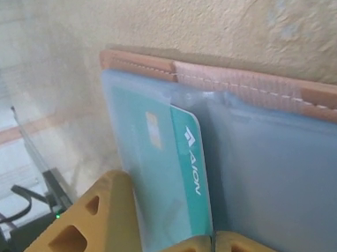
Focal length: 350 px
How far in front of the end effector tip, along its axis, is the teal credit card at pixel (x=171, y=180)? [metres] 0.017
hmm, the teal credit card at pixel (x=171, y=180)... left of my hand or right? left
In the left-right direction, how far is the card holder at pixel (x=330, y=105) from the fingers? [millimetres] 20 right
